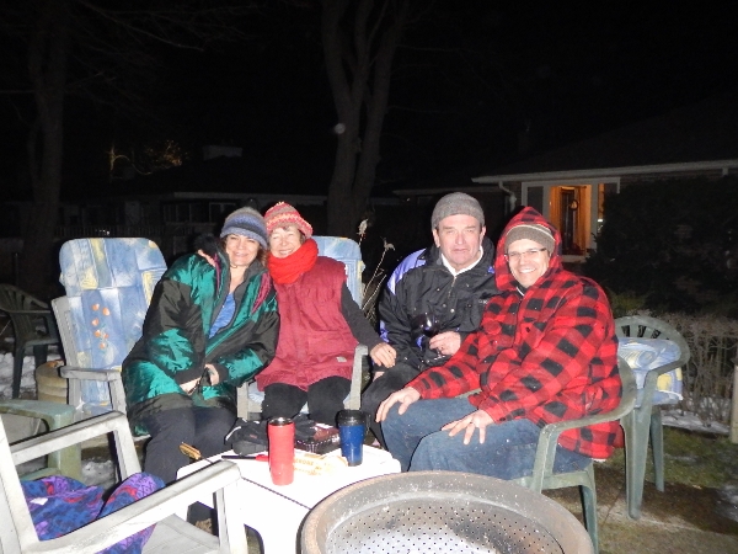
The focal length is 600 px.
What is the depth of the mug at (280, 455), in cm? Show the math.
Endpoints: (280, 417), (280, 485)
True size ≈ 19.6 cm
Apparent size = 485 - 417 = 68 px
Distance = focal length × true size / apparent size = 600 × 19.6 / 68 = 172.9 cm
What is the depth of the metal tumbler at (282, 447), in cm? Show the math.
Endpoints: (280, 417), (280, 485)
True size ≈ 19.6 cm
Apparent size = 485 - 417 = 68 px
Distance = focal length × true size / apparent size = 600 × 19.6 / 68 = 172.9 cm
